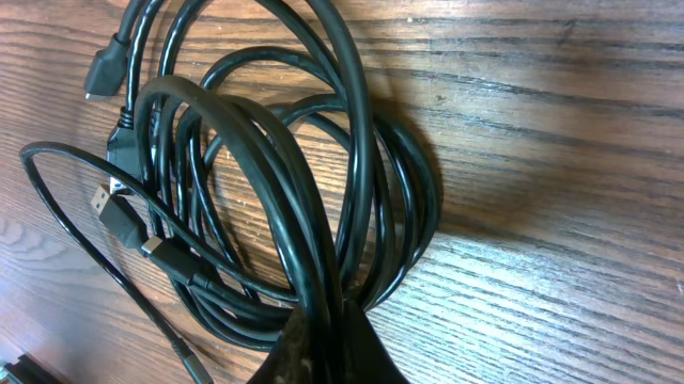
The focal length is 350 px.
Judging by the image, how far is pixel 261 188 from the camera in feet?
0.243

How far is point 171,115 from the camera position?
0.130 m

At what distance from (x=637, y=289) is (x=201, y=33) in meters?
0.160

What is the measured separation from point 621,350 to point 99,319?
31.7 centimetres

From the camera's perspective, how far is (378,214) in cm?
10.5

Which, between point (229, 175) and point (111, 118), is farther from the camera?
point (111, 118)

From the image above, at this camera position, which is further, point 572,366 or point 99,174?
point 99,174

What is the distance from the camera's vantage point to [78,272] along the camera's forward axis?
25.6cm

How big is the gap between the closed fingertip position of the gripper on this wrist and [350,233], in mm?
24

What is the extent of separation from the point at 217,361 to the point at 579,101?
0.694ft

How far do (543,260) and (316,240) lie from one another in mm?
66

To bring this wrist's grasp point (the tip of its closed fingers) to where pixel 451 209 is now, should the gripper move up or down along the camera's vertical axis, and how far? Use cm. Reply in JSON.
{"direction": "up", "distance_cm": 2.9}

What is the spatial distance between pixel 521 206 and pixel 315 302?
0.063 meters

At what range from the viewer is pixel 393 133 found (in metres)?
0.101

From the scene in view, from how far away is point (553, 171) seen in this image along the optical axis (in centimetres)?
8.9

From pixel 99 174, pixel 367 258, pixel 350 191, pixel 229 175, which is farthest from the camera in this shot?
pixel 99 174

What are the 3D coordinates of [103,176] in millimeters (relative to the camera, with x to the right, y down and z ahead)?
(-135, -8, 197)

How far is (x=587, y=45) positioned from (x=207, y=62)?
121mm

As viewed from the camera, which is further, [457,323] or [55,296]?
[55,296]

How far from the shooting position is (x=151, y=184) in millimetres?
150

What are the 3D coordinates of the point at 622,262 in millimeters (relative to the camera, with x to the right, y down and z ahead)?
(73, 19, 88)

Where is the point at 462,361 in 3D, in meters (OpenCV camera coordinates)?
(0.043, 0.060, 0.120)

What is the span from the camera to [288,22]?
106 mm

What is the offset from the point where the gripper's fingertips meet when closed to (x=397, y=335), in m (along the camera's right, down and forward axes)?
(0.022, 0.020, 0.036)

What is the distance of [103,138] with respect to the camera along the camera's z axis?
0.184 metres

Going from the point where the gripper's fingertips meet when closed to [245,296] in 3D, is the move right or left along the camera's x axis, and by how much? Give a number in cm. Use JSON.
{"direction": "left", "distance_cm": 3.9}

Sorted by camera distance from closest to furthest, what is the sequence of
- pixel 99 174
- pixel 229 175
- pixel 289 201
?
pixel 289 201 < pixel 229 175 < pixel 99 174
